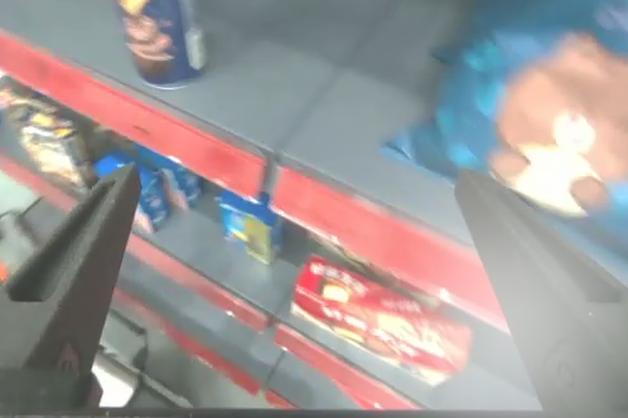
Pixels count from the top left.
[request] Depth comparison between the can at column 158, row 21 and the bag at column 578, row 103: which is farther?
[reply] the can
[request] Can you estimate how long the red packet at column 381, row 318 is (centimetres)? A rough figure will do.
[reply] 24 cm
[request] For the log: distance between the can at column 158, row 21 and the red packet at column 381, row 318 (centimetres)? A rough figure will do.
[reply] 45 cm
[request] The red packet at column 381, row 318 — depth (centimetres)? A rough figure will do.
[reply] 56 cm
